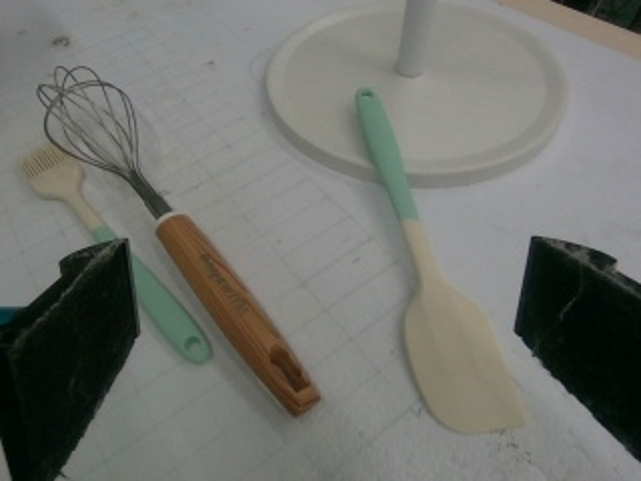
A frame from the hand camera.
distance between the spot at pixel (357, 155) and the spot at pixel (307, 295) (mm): 97
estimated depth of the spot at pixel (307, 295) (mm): 224
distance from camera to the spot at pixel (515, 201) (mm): 260
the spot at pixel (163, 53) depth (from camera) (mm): 363
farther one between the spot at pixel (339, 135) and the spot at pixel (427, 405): spot at pixel (339, 135)
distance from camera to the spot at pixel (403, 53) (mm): 305
